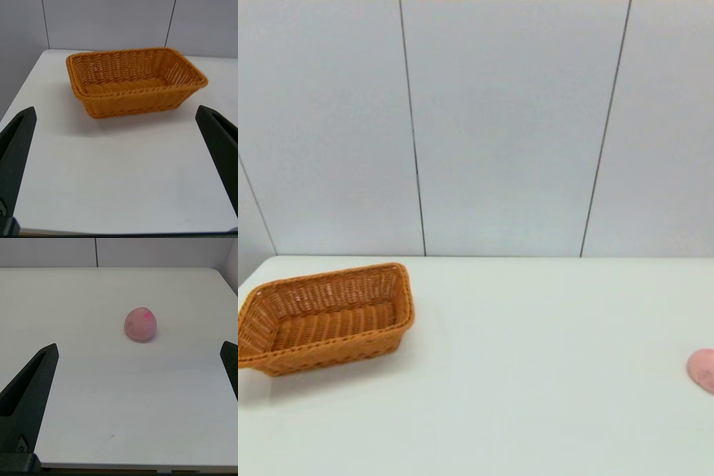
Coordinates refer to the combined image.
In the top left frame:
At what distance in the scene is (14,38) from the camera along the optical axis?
724 mm

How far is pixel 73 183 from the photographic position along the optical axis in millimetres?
360

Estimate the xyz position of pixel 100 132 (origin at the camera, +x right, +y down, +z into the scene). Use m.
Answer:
(-0.040, 0.029, 0.459)

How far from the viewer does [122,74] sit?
600 millimetres

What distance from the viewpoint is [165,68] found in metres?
0.606

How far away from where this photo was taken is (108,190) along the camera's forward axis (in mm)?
358

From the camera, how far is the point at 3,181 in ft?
0.243

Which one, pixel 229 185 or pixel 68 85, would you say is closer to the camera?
pixel 229 185

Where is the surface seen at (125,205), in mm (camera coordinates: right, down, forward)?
(11, 139, 341)

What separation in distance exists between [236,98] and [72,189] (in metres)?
0.486

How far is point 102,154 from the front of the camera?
0.413 meters

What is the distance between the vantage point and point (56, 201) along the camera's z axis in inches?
13.19

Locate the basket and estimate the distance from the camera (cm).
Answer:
(133, 81), 61.5 cm

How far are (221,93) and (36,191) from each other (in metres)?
0.526

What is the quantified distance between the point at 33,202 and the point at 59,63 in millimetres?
463

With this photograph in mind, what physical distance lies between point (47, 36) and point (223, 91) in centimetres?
58.3

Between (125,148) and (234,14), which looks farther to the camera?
(234,14)

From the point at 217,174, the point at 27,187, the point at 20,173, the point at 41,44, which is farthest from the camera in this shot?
the point at 41,44
